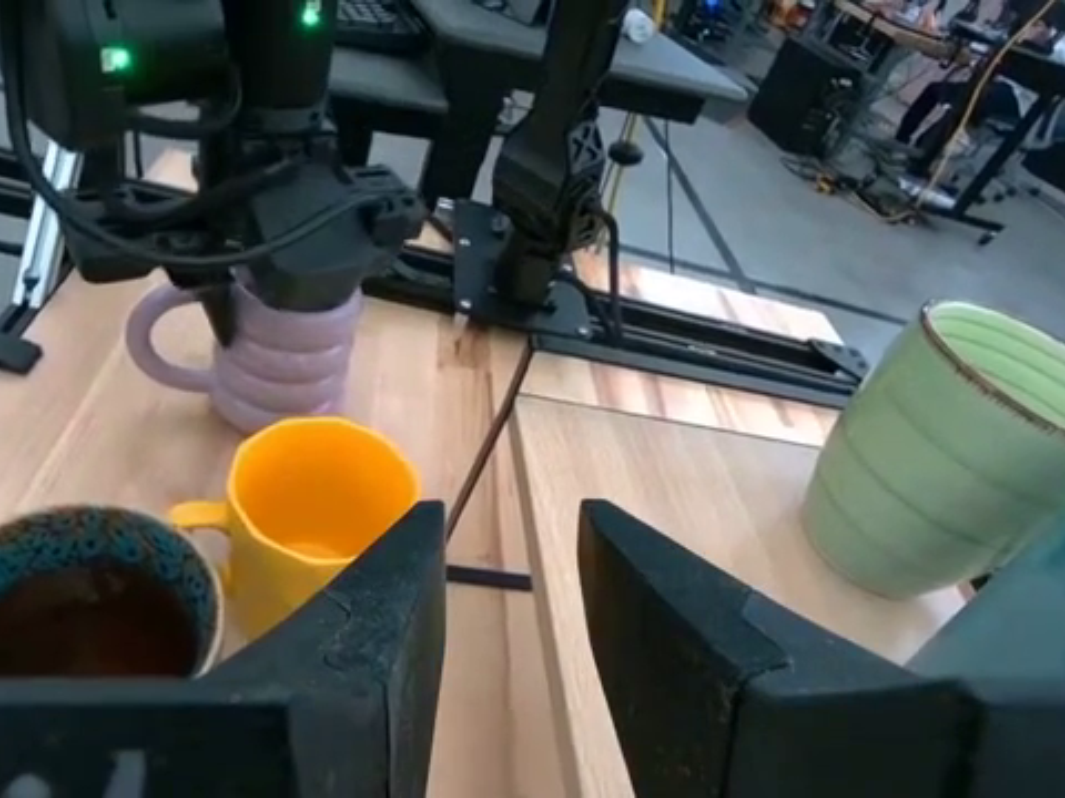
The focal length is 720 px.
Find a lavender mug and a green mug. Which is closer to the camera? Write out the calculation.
Lavender mug: at (276, 375), depth ≈ 42.9 cm
Green mug: at (992, 424), depth ≈ 24.1 cm
Compare the depths: 24.1 < 42.9
Closer: green mug
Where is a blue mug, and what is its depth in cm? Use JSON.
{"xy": [74, 595], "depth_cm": 28.6}
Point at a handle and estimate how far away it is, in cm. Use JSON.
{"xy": [183, 377], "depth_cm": 44.2}
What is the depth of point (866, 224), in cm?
377.0
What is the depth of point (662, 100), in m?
0.975
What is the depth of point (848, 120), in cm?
406.7
